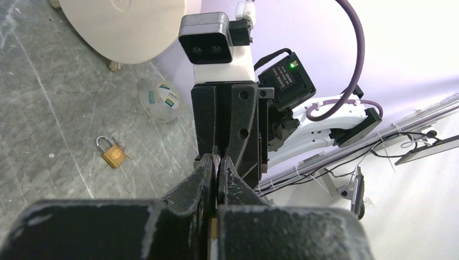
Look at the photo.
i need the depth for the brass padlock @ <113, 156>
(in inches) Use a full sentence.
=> The range from the camera to the brass padlock @ <113, 156> is 15.6in.
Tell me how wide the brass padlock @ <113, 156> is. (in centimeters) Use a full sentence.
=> The true width of the brass padlock @ <113, 156> is 3.4cm.
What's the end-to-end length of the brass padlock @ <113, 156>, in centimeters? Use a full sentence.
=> From one end to the other, the brass padlock @ <113, 156> is roughly 6.2cm.
